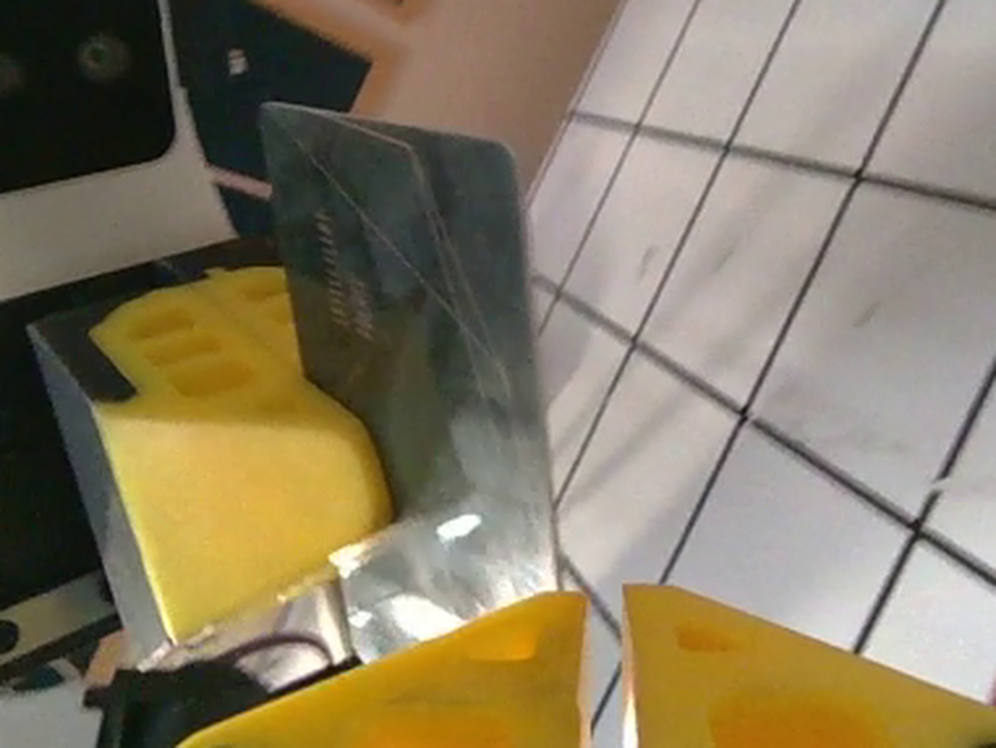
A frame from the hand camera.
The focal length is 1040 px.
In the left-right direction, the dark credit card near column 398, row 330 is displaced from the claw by 2.3 cm left.
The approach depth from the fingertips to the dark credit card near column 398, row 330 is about 3.4 cm.
